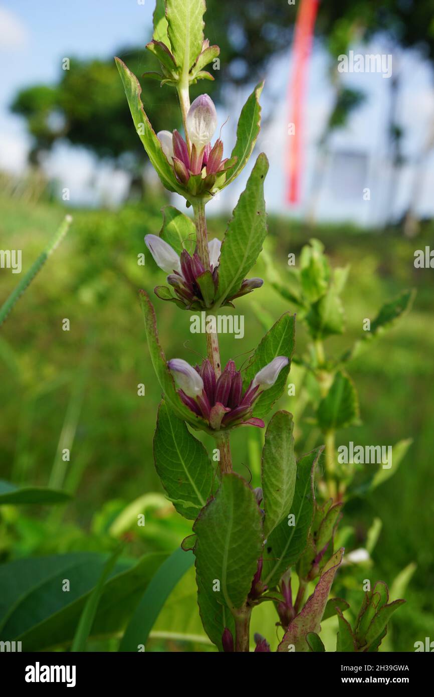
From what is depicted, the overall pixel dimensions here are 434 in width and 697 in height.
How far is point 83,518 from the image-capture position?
118 centimetres

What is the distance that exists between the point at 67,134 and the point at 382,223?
10389 mm

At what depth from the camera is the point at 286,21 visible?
25.0 ft

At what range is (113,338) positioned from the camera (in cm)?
209

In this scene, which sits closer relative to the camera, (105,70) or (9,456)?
(9,456)

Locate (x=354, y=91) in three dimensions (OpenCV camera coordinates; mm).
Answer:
(1920, -3605, 7949)

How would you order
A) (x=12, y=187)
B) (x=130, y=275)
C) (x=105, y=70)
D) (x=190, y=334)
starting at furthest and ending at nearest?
(x=105, y=70), (x=12, y=187), (x=190, y=334), (x=130, y=275)

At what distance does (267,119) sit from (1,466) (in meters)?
4.58

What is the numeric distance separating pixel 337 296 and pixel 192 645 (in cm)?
36

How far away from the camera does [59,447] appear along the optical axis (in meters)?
0.86

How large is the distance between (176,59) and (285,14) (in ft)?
28.3

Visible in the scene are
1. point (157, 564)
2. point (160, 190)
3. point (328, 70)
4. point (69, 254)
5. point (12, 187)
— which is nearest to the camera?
point (157, 564)

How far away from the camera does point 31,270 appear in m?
0.31

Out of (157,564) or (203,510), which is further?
(157,564)

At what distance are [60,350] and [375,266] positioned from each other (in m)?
3.08

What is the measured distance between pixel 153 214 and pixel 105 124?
475 inches

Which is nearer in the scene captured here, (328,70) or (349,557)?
(349,557)

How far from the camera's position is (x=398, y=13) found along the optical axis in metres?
7.77

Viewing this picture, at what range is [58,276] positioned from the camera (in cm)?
257

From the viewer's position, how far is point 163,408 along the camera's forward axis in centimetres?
23

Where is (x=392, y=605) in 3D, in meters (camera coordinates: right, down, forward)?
(0.07, 0.11, 0.23)

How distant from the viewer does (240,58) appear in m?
7.89

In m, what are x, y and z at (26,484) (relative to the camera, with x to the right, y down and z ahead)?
(-0.38, 0.27, 1.13)
